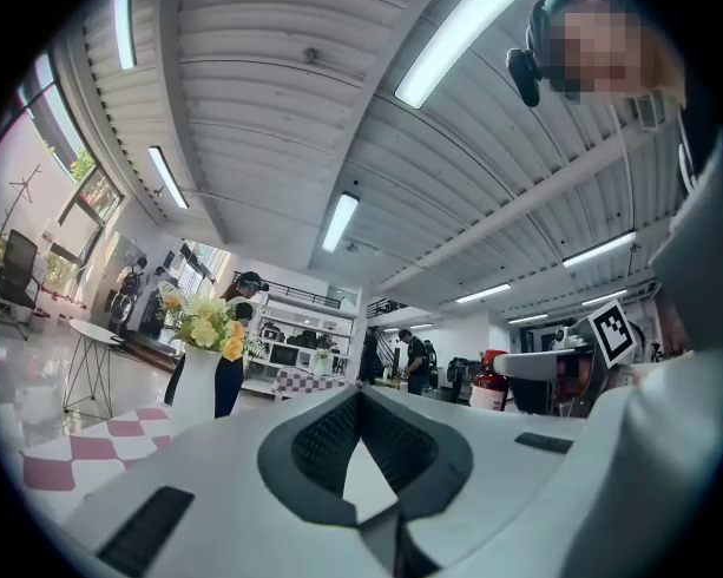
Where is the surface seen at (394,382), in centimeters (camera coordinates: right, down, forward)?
(56.3, 161.1, 280.9)

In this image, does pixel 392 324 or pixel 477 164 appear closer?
pixel 477 164

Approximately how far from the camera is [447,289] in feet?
13.67

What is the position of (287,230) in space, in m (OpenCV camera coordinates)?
(-1.326, -1.046, 2.981)

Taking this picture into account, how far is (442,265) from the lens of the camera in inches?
129.46

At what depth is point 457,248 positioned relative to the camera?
2452mm

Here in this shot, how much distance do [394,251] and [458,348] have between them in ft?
12.93

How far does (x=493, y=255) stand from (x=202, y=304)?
11.710 ft

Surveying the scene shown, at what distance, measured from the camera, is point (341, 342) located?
409.9 cm

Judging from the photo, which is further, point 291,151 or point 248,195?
point 248,195

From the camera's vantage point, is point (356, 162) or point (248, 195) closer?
point (356, 162)

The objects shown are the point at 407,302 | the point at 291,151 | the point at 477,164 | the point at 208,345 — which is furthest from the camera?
the point at 407,302

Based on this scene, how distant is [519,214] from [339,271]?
3651mm

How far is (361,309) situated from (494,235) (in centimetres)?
301.0

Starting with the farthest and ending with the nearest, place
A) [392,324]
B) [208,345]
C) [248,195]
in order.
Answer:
[392,324] → [248,195] → [208,345]

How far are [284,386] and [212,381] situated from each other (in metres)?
1.70

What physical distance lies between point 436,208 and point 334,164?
1354 millimetres

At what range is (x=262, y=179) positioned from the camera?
78.79 inches

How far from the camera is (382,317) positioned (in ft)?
19.01

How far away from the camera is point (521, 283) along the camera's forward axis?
314.9cm

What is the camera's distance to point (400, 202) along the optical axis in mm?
2122

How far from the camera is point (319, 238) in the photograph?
314.4cm

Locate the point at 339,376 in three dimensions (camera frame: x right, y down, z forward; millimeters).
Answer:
(-275, 1069, 2022)
